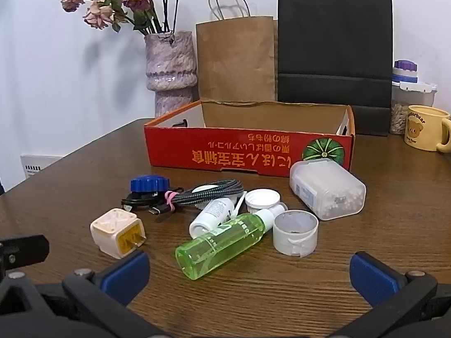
The camera depth at the white plug charger @ x=118, y=232 is 10.8 in.
Looking at the green bottle @ x=221, y=244 and the open red cardboard box @ x=250, y=151, the one further back is the open red cardboard box.
The vector from the yellow mug @ x=428, y=129 to the open red cardboard box @ x=250, y=151 has a length of 14.7 in.
To fit around the green bottle @ x=221, y=244, the fingers should spread 1.3 in.
The estimated depth of the yellow mug @ x=428, y=129 from the camera is 21.2 in.
